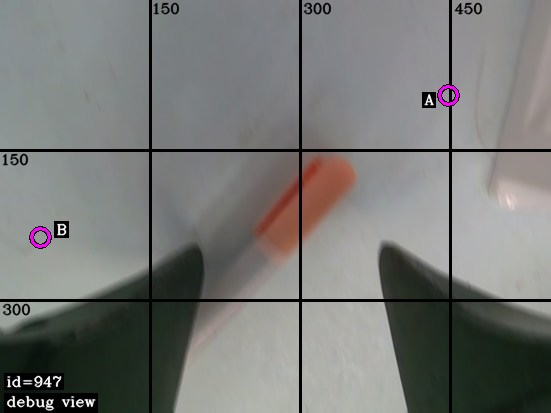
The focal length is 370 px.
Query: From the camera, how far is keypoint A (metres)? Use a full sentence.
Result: In this image, the depth of keypoint A is roughly 0.155 meters.
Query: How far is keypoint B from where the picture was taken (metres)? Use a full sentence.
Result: Seen from the camera, keypoint B lies at a depth of 0.139 meters.
